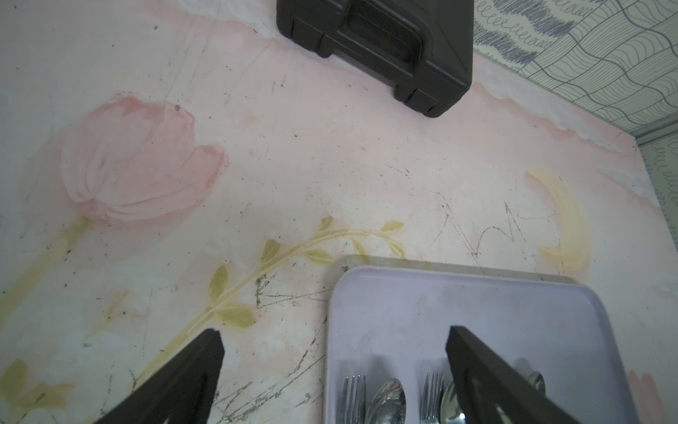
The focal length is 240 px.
If the end effector wanted to touch the black case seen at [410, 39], how should it shift along each of its own axes? Report lengths in inches.
3.4 inches to the right, 5.0 inches up, 10.5 inches forward
